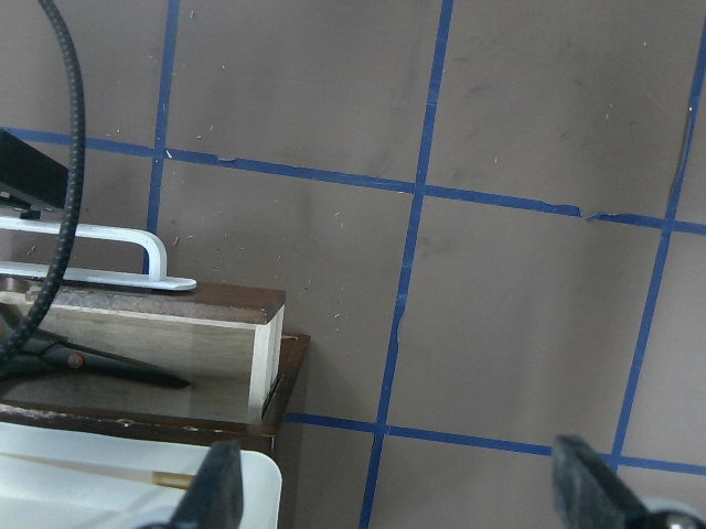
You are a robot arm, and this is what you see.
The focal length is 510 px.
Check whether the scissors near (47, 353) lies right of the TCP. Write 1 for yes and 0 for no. 0
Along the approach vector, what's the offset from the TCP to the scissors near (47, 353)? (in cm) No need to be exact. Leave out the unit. 20
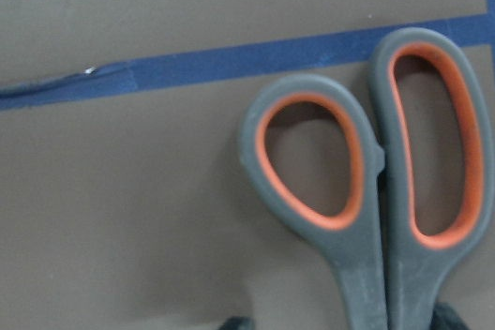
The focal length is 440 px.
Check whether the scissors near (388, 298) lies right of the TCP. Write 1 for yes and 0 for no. 1
